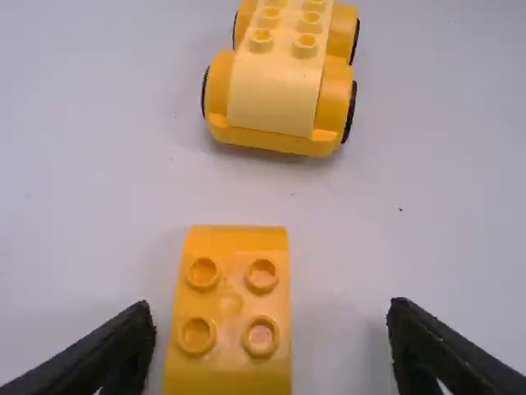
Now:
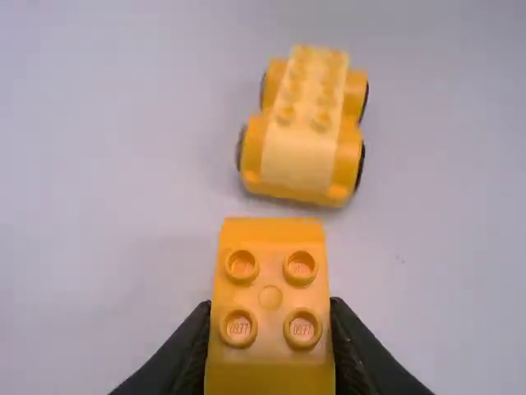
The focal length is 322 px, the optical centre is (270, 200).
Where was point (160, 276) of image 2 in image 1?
[105, 243]
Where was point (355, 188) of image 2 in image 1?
[345, 136]
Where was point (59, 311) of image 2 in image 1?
out of view
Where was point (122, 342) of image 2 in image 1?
[50, 326]
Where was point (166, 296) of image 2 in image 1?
[111, 268]
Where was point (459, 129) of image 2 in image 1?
[461, 79]
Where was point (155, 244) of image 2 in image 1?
[100, 206]
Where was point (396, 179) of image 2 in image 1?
[392, 131]
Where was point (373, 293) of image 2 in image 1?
[368, 259]
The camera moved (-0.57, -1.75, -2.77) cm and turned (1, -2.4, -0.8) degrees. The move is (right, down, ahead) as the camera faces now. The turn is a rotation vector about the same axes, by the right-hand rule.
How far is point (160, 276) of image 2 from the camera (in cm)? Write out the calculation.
Match in image 1: (105, 243)
Lens distortion: small
Without the rotation = (105, 243) rotated by (-1, 2.4, 0.8) degrees = (121, 246)
Parallax in x = 121 - 160 = -39 px
Pixels from centre = 121 - 270 = -149 px
Depth = (focal length * move right - pixels from centre * move ahead) / parallax = (322 * (-0.57) - (-149) * (-2.77)) / (-39) = (-183.54 - 412.73) / (-39) = -596.27 / (-39) = 15.3 cm
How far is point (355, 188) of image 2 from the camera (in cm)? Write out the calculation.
Match in image 1: (345, 136)
Lens distortion: small
Without the rotation = (345, 136) rotated by (-1, 2.4, 0.8) degrees = (360, 142)
Parallax in y = 142 - 188 = -46 px
Pixels from centre = 142 - 200 = -58 px
Depth = (focal length * move down - pixels from centre * move ahead) / parallax = (322 * (-1.75) - (-58) * (-2.77)) / (-46) = (-563.5 - 160.66) / (-46) = -724.16 / (-46) = 15.7 cm
